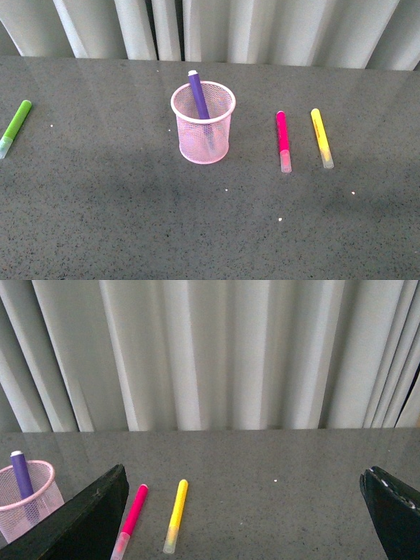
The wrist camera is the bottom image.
The end effector points straight at the pink pen @ 131,521 after shifting 134 mm to the left and 283 mm down.
The in-plane displacement between the gripper axis and the cup @ 26,502 amounts to 239 mm to the left and 198 mm down.
The fingertips would draw even with the cup @ 26,502 after a forward move of 165 mm.
